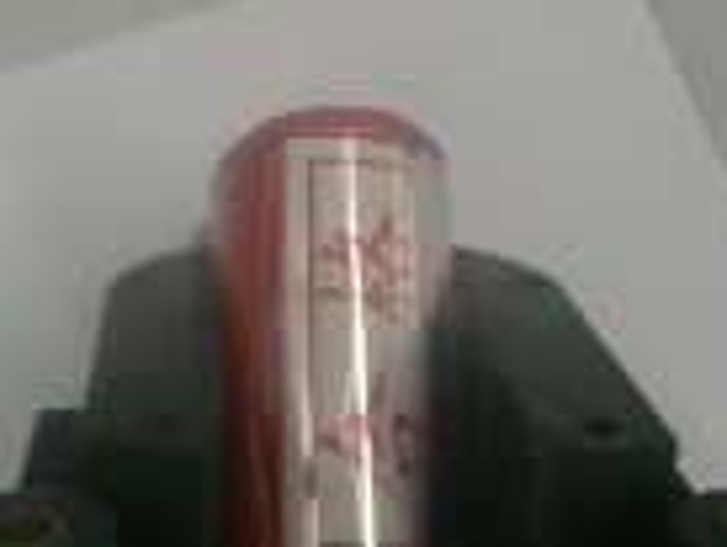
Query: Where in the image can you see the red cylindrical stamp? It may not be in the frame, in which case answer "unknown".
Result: (347, 369)
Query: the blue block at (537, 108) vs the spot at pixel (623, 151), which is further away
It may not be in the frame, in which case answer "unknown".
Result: unknown
